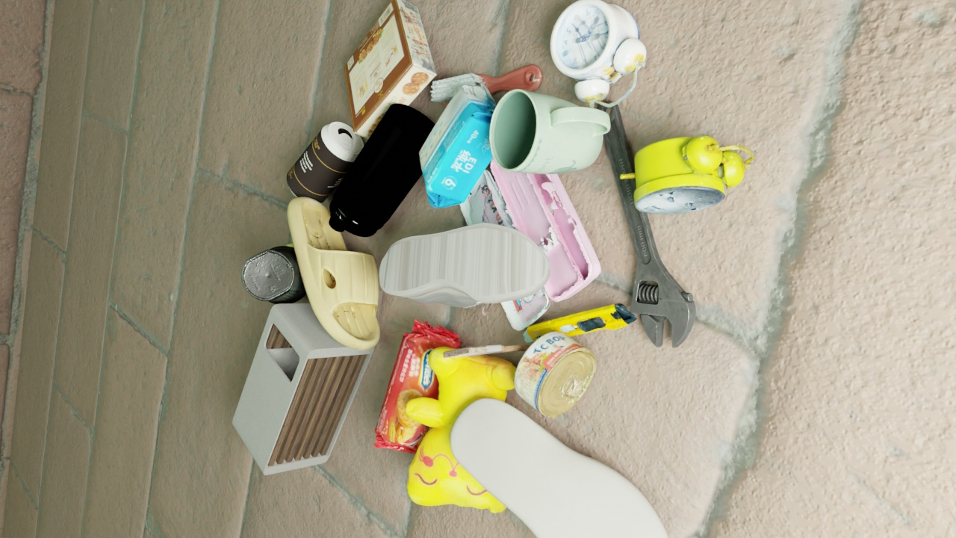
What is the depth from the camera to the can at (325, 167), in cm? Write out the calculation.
Edges: (350, 127), (298, 197)
True size parallel to the image plane ≈ 13.5 cm
Size in pixels = √((350 − 298)² + (197 − 127)²) = 87 px
Focal length ≈ 690 px
Depth = focal length × true size / size in pixels = 690 × 13.5 / 87 = 107.1 cm
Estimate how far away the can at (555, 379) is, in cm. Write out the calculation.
Edges: (576, 341), (530, 405)
True size parallel to the image plane ≈ 8.5 cm
Size in pixels = √((576 − 530)² + (405 − 341)²) = 79 px
Depth = focal length × true size / size in pixels = 690 × 8.5 / 79 = 74.2 cm
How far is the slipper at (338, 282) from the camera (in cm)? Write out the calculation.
Edges: (316, 201), (359, 350)
True size parallel to the image plane ≈ 22.5 cm
Size in pixels = √((359 − 316)² + (350 − 201)²) = 155 px
Depth = focal length × true size / size in pixels = 690 × 22.5 / 155 = 100.2 cm
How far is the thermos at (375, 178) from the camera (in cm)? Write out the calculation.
Edges: (422, 113), (346, 232)
True size parallel to the image plane ≈ 19.6 cm
Size in pixels = √((422 − 346)² + (232 − 113)²) = 141 px
Depth = focal length × true size / size in pixels = 690 × 19.6 / 141 = 95.9 cm
